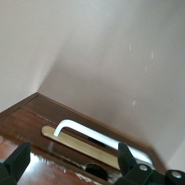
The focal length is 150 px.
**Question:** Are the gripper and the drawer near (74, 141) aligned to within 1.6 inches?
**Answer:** Yes.

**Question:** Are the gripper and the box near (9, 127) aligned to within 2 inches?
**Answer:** No.

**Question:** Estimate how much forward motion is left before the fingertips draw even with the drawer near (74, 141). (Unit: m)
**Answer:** 0.08 metres.

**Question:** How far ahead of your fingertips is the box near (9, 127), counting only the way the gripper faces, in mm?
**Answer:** 47 millimetres.

